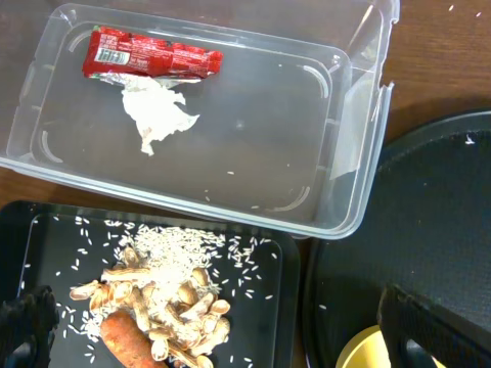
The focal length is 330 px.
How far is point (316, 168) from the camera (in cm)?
31.7
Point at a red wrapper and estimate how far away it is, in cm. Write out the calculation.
Location: (123, 52)
Opposite edges: (88, 52), (221, 53)
Size in pixels = sqrt((221 - 88)**2 + (53 - 52)**2) = 133 px
Physical size ~ 13.8 cm
Depth = focal length * physical size / size in pixels = 330 * 13.8 / 133 = 34.2 cm
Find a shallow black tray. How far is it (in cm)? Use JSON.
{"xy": [39, 240], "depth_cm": 33.0}
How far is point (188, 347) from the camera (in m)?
0.30
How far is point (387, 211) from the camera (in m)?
0.31
